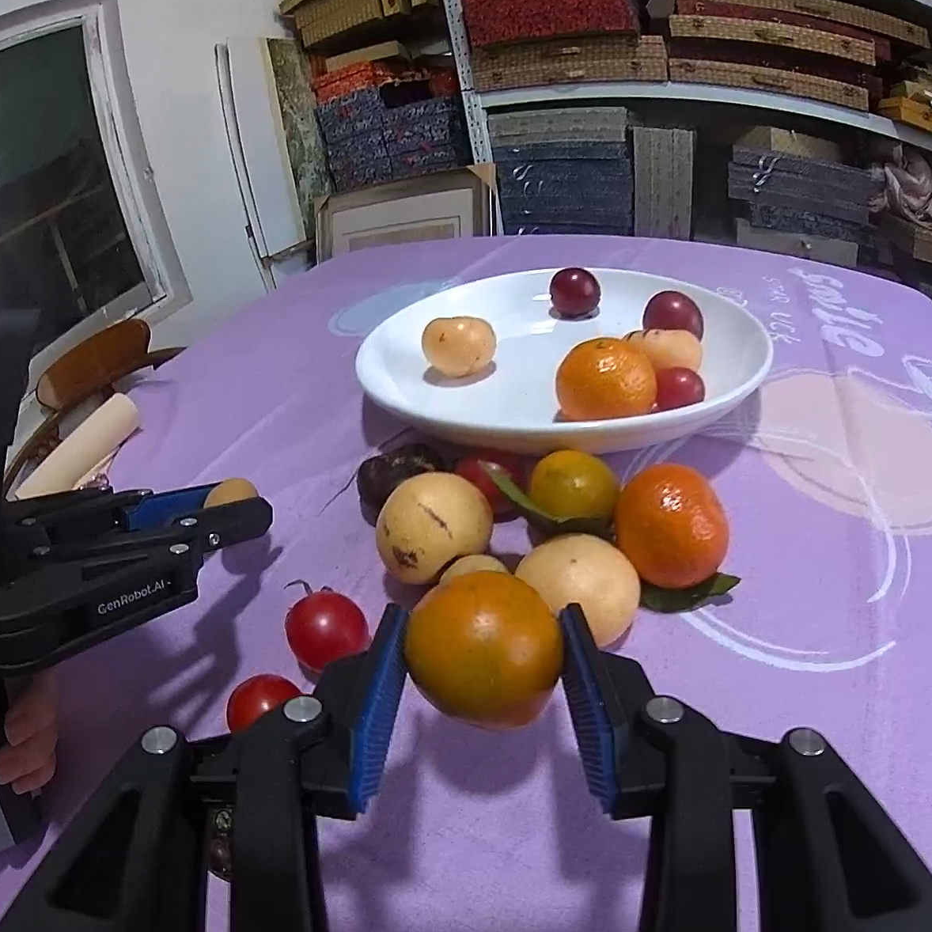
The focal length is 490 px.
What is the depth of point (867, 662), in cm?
13.4
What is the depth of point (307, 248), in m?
1.487
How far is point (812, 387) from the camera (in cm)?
26.9
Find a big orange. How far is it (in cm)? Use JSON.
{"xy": [482, 635], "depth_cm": 10.2}
